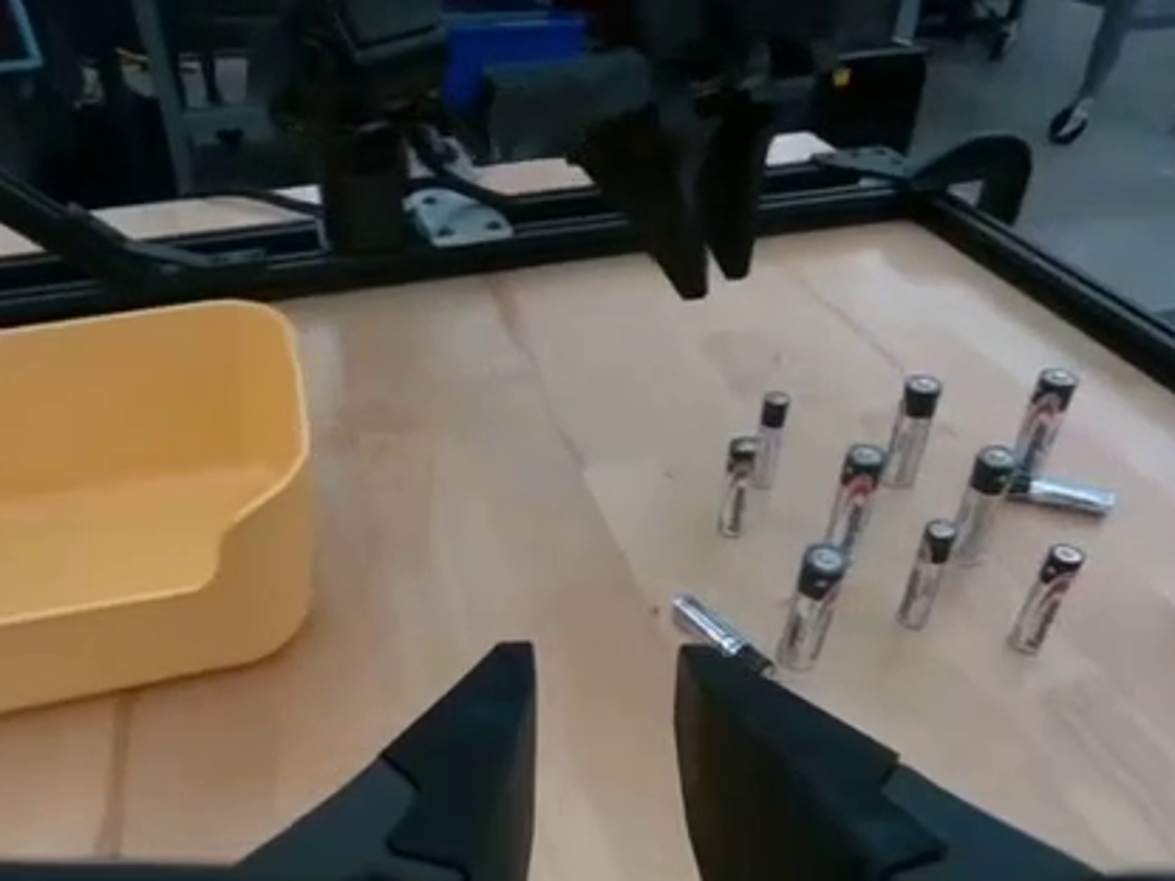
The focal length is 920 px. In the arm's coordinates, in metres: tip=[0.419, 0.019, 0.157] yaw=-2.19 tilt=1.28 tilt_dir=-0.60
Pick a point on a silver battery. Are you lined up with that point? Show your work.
Silver battery: pixel (822, 556)
Going straight down, the gripper lands: below the picture
Error right in the picture ≈ 0.075 m
Error up in the picture ≈ 0.148 m
Picture right, in the arm's axes = (cos(yaw), sin(yaw)) = (cos(-2.19), sin(-2.19)) = (-0.580, -0.814)
Picture up, in the arm's axes = (-sin(yaw), cos(yaw)) = (0.814, -0.580)
Move = error right * picture right + error up * picture up = 0.075 * (-0.580, -0.814) + 0.148 * (0.814, -0.580) = (0.077, -0.147) m
Target = tip + move = (0.419, 0.019) + (0.077, -0.147) = (0.496, -0.128) m
Length of the move = sqrt(0.077^2 + (-0.147)^2) = 0.166 m
Lined up (within 0.02 m)? 0.166 >= 0.02, so no
